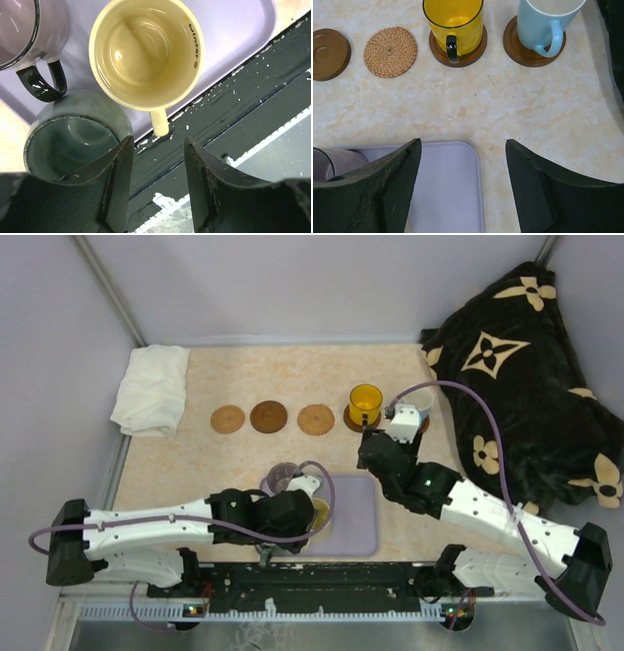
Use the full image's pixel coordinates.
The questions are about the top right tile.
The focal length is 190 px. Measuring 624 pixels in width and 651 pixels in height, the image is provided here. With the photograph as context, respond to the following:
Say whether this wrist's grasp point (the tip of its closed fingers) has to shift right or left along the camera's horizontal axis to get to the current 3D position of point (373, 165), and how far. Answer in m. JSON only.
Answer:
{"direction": "left", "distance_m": 0.042}

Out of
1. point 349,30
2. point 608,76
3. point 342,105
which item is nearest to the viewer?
point 608,76

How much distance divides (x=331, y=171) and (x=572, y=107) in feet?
1.387

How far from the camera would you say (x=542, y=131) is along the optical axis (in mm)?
316

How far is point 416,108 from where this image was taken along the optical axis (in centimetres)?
34.4

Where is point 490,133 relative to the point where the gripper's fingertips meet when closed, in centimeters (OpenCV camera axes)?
(4.1, 0.6, 17.4)

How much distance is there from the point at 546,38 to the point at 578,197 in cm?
28.2

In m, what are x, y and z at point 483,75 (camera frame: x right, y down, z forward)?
(0.027, -0.077, 0.344)

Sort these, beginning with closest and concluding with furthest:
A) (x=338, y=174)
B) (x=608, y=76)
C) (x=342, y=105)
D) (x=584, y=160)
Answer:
(x=338, y=174)
(x=584, y=160)
(x=608, y=76)
(x=342, y=105)

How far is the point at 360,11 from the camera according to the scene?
0.395 meters

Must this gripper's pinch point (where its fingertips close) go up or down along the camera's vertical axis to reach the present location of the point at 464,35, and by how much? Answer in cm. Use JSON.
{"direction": "up", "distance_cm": 14.2}

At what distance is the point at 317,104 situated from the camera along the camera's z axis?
14.29 inches

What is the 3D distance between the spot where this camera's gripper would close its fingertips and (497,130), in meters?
0.182

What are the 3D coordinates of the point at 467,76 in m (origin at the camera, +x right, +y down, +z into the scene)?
(-0.002, -0.076, 0.346)

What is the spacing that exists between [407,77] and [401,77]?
0.037 ft

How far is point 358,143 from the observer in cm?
34.1

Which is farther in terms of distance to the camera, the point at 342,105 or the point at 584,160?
the point at 342,105

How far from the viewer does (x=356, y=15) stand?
39.4cm

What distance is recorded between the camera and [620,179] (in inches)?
11.47

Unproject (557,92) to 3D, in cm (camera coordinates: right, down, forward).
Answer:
(15.4, -4.5, 32.6)

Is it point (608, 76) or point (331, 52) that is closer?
point (608, 76)

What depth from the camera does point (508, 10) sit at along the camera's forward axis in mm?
364

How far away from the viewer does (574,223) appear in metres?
0.061

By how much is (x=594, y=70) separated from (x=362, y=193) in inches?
15.06

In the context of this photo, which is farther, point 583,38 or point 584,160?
point 583,38

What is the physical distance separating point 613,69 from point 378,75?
413mm

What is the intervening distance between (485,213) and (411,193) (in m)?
0.214
